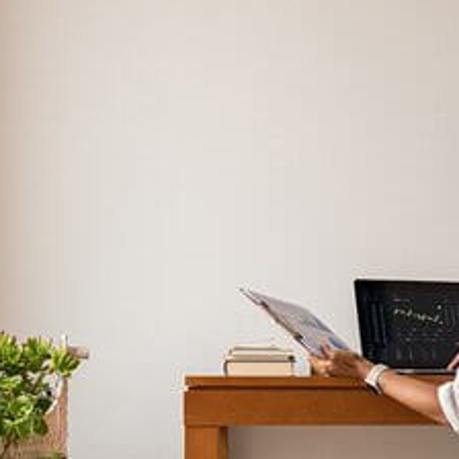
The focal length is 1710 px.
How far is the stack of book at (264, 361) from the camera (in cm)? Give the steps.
Edges: (223, 361), (297, 361)
True size ~ 14.6 cm
Size in the image = 297 - 223 = 74 px
Distance from the camera = focal length * true size / size in the image = 1710 * 14.6 / 74 = 337.4 cm
